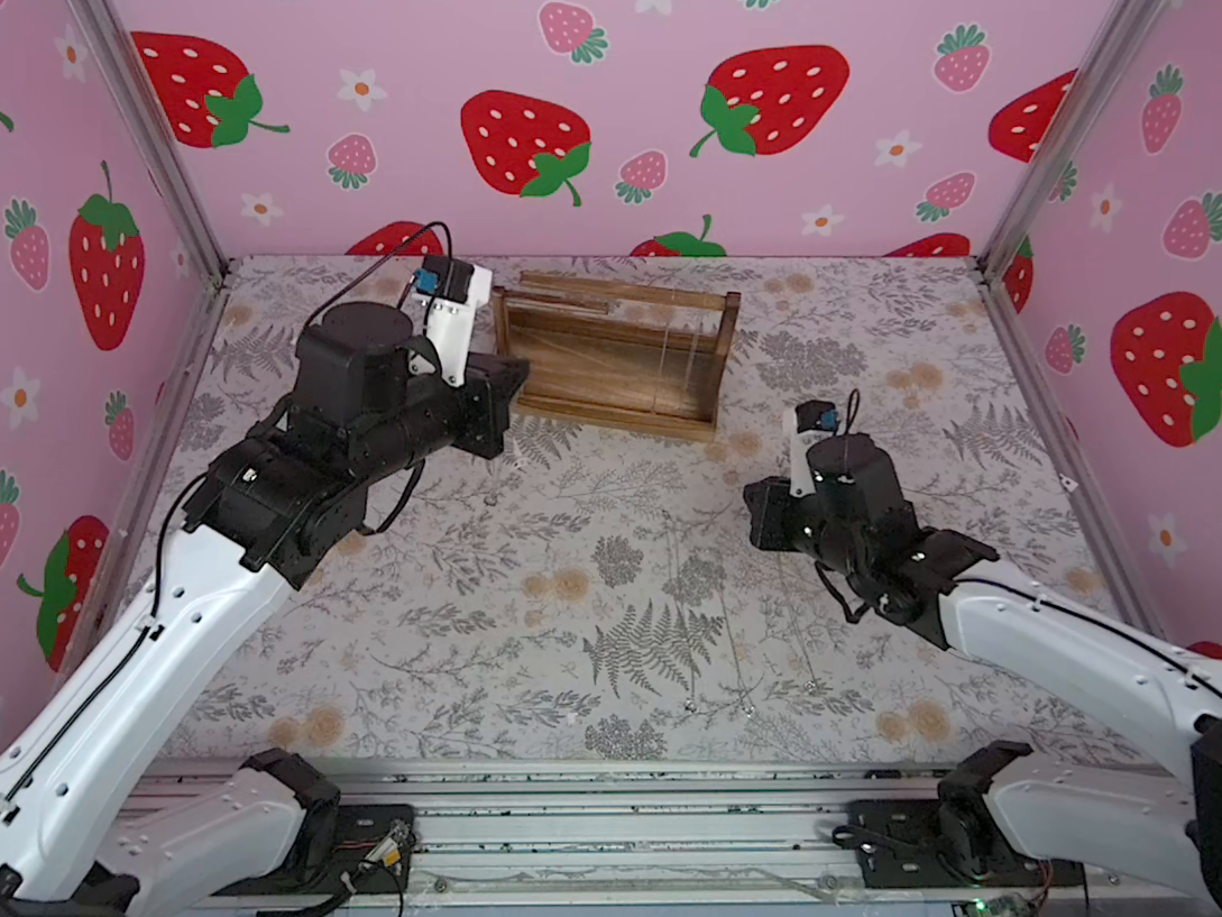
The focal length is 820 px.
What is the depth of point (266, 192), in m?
1.180
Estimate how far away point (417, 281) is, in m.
0.579
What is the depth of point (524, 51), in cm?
101.5
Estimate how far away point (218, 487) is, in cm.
48.4
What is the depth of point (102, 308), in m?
0.984
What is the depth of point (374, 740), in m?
0.819
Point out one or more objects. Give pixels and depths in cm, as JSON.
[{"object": "aluminium base rail", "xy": [521, 864], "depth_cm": 75.3}]
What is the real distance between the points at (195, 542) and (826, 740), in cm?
65.6
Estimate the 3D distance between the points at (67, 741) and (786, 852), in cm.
64.3
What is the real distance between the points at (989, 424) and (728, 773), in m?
0.561
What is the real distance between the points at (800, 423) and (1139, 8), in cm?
64.4
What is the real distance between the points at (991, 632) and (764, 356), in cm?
59.6
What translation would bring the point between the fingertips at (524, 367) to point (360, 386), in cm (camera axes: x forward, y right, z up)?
-19.3, -9.2, -0.5
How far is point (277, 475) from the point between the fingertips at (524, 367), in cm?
25.8
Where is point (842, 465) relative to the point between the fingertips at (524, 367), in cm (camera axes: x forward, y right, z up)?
-3.2, 26.0, -7.8
